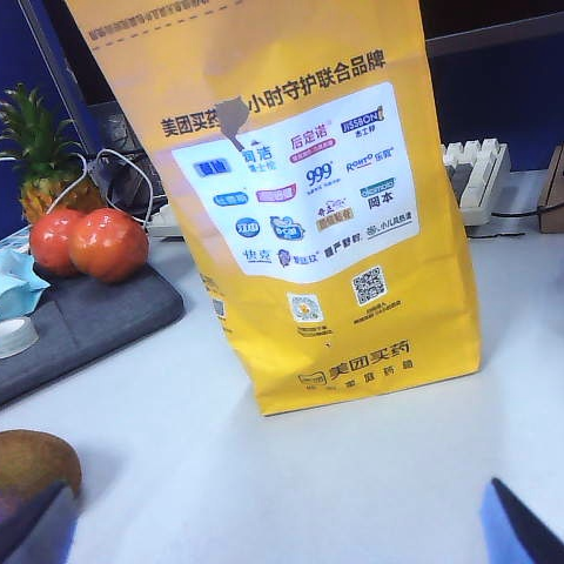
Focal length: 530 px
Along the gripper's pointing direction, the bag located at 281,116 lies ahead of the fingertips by 18.7 centimetres.
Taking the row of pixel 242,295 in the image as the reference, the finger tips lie below it.
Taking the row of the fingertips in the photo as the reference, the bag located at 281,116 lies above it.
